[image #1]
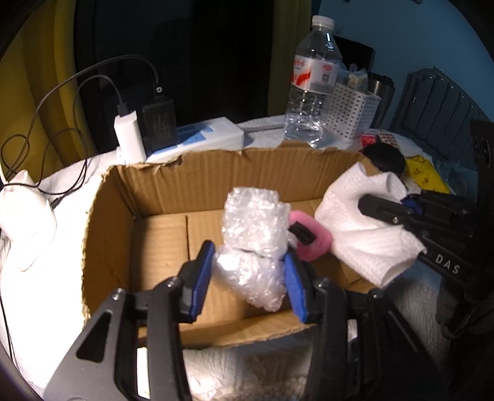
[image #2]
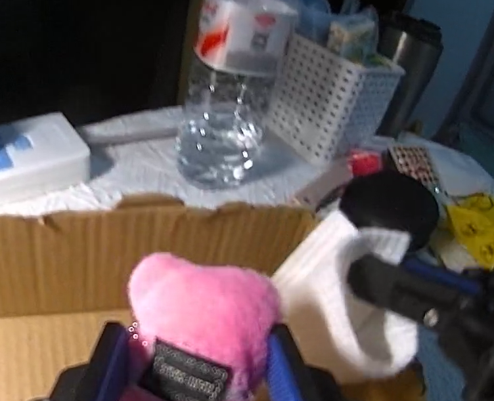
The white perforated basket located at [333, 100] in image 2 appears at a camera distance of 36.7cm.
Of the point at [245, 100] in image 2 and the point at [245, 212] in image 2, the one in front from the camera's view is the point at [245, 212] in image 2.
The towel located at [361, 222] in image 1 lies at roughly 13.9cm from the camera.
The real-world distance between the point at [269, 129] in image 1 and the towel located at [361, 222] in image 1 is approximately 25.6cm.
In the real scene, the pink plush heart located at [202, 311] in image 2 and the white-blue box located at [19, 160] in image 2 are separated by 21.4cm, point to point.
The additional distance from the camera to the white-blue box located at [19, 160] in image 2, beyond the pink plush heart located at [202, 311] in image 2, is 14.0cm.
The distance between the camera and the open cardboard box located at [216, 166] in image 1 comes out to 15.7cm.
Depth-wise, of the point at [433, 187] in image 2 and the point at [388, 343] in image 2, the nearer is the point at [388, 343] in image 2.
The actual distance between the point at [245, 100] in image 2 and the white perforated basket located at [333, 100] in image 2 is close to 11.9cm.
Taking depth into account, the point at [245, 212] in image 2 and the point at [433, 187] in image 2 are 27.1cm apart.
